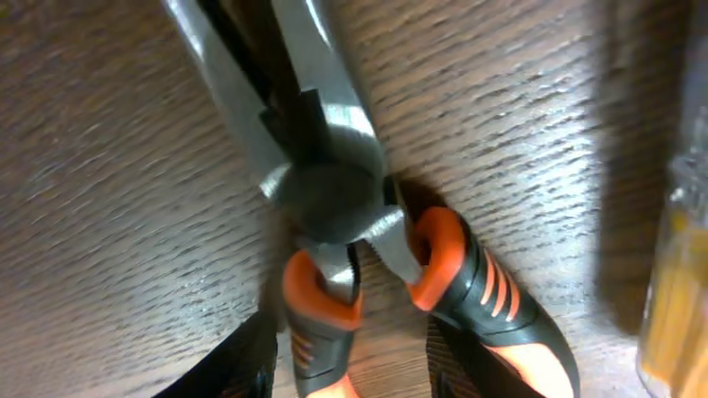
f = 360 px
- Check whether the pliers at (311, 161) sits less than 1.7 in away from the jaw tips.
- no
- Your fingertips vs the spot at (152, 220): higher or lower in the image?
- lower
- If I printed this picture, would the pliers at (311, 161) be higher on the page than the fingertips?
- yes
